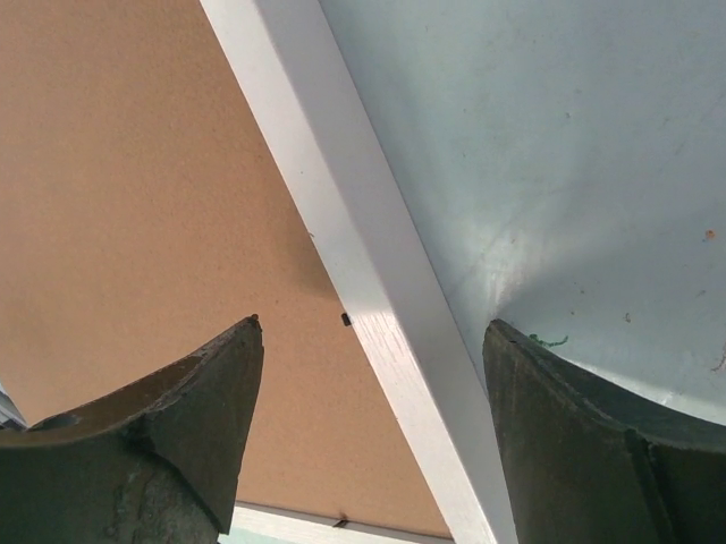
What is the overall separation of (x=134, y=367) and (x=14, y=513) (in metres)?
0.242

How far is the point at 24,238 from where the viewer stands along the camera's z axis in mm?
294

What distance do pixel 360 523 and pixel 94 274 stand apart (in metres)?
0.181

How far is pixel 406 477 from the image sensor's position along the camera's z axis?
17.7cm

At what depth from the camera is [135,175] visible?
0.201 metres

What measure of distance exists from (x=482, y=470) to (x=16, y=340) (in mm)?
382

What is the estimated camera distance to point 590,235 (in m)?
0.122

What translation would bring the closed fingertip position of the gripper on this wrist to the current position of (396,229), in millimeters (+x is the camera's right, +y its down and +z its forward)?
(7, -29, -8)

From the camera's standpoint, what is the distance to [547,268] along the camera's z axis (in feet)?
0.435

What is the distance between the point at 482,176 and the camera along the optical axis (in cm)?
13.2

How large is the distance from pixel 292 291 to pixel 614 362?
0.104m

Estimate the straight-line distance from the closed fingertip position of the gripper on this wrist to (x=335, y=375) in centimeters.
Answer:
3.7

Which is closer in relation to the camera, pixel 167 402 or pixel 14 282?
pixel 167 402

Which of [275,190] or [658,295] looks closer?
[658,295]

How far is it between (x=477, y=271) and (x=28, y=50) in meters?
0.210

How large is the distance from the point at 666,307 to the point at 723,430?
0.057 meters

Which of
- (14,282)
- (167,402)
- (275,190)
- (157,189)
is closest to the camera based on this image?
(167,402)

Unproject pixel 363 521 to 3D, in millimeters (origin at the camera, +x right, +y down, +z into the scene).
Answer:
(0, 104, 203)

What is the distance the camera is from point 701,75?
97 millimetres

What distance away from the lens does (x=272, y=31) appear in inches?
5.02

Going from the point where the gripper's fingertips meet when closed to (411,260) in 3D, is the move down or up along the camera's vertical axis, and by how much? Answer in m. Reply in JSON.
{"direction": "up", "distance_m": 0.020}

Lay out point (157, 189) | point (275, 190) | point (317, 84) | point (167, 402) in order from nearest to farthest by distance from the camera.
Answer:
point (167, 402)
point (317, 84)
point (275, 190)
point (157, 189)

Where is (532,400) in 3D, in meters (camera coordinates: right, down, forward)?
(0.036, 0.027, 0.102)

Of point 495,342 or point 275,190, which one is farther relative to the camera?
point 275,190

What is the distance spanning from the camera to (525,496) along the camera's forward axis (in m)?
0.107

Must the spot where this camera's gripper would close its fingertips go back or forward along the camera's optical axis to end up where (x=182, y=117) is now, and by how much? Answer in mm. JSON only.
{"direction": "forward", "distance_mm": 22}

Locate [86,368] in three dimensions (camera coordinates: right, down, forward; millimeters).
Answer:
(-178, 62, 318)
